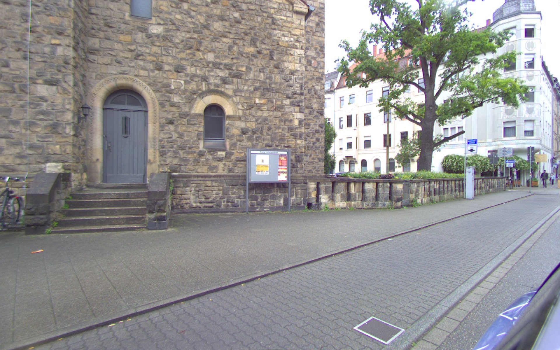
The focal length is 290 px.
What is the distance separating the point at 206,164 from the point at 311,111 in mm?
6365

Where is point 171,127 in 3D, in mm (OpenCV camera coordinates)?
(-3165, -1276, 8769)

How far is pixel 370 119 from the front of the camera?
51.1 meters

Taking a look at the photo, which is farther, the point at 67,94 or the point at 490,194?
the point at 490,194

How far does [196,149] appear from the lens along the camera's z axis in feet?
29.5

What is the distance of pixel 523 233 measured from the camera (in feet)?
22.6

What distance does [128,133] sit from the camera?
8.63 metres

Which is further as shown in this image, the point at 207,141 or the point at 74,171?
the point at 207,141

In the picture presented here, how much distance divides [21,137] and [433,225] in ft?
35.1

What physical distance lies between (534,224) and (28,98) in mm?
13478

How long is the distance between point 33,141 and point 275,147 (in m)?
6.42

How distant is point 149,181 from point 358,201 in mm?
7107

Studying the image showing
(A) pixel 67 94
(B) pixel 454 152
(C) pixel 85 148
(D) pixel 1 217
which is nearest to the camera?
(D) pixel 1 217

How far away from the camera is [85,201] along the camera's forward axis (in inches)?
269

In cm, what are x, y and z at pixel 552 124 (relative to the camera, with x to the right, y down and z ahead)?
(4283, -698, 4487)

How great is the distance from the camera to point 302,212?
947 cm

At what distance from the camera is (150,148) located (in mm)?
8645

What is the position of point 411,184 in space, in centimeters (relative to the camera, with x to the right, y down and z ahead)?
(560, 51, 1197)

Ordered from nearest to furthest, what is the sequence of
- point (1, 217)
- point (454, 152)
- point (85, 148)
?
point (1, 217) → point (85, 148) → point (454, 152)

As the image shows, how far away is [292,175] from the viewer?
9.83 meters

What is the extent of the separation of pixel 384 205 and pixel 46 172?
10.4m

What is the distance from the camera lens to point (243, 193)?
367 inches

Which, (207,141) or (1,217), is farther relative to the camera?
(207,141)
